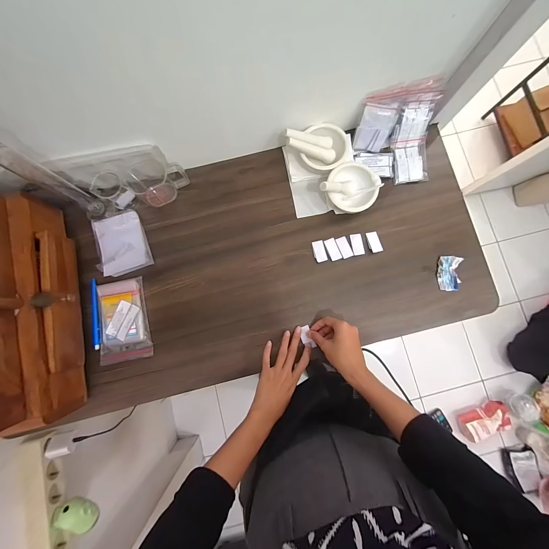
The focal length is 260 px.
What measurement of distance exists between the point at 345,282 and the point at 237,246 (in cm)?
23.4

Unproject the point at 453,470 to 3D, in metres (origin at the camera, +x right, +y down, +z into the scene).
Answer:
(0.210, 0.230, 0.303)

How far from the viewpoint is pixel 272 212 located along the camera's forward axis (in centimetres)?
54.2

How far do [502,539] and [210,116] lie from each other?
735mm

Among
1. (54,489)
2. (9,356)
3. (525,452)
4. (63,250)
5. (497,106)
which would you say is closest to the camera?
(9,356)

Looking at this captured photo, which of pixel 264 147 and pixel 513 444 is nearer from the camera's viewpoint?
pixel 264 147

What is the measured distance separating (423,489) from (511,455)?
1.365m

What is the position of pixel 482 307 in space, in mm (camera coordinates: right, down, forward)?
(413, 65, 512)

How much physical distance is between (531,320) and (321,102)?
148.0 centimetres

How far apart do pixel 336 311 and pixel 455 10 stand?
0.492 m

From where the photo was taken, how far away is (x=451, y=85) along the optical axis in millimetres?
480

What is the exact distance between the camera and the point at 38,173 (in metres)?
0.405

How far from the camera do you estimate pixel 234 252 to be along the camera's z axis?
537mm

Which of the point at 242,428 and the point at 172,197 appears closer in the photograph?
the point at 242,428

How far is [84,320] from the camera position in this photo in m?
0.499

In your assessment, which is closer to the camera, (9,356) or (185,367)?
(9,356)

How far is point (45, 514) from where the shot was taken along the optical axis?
1.674 feet

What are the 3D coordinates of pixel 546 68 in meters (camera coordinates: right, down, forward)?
(1.350, -1.020, 1.279)

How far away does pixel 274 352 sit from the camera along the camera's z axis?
504mm

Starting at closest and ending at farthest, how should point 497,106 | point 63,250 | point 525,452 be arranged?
point 63,250, point 525,452, point 497,106

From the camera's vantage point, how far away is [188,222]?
54.9 centimetres

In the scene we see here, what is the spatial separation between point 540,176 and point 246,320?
1657 millimetres

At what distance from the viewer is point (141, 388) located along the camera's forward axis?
493 millimetres
